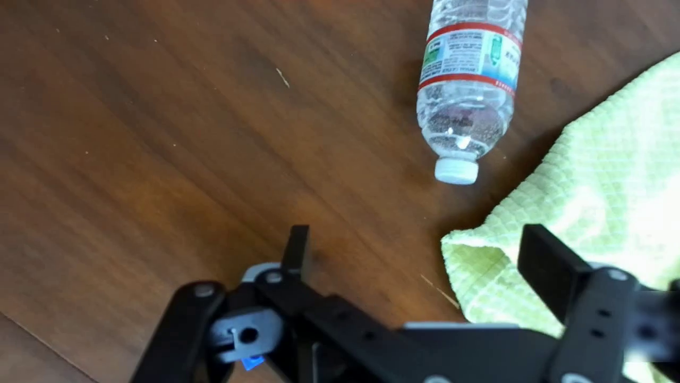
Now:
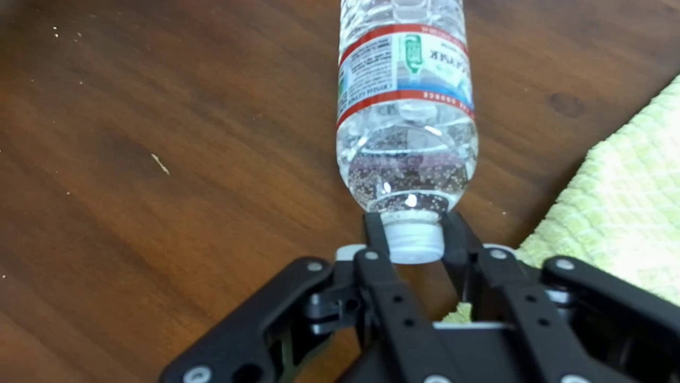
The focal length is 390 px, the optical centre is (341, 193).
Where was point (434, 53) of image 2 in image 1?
[507, 53]
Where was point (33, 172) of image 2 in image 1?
[185, 65]
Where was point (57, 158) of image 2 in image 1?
[203, 57]
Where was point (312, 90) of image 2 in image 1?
[395, 39]
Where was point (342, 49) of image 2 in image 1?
[436, 20]
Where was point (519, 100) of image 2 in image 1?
[531, 78]
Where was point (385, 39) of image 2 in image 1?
[479, 32]
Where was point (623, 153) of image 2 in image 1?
[585, 133]
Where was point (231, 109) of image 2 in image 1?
[335, 42]
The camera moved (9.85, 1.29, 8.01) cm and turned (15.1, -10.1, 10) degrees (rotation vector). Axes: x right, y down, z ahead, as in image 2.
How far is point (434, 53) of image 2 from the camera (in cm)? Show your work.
In image 1: (507, 53)
Lens distortion: small
Without the rotation = (507, 53) rotated by (-15.1, 10.1, -10) degrees = (561, 121)
Disparity in x = 561 − 434 = 127 px
Pixels from centre = 561 − 341 = 220 px
Depth = (focal length × move right − pixels from centre × move ahead) ÷ disparity = (390 × 9.85 − 220 × 8.01) ÷ 127 = (3841.5 − 1762.2) ÷ 127 = 2079.3 ÷ 127 = 16.4 cm
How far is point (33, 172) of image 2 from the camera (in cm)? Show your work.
In image 1: (185, 65)
Lens distortion: small
Without the rotation = (185, 65) rotated by (-15.1, 10.1, -10) degrees = (255, 196)
Disparity in x = 255 − 33 = 222 px
Pixels from centre = 255 − 341 = -86 px
Depth = (focal length × move right − pixels from centre × move ahead) ÷ disparity = (390 × 9.85 − (-86) × 8.01) ÷ 222 = (3841.5 − (-688.86)) ÷ 222 = 4530.36 ÷ 222 = 20.4 cm
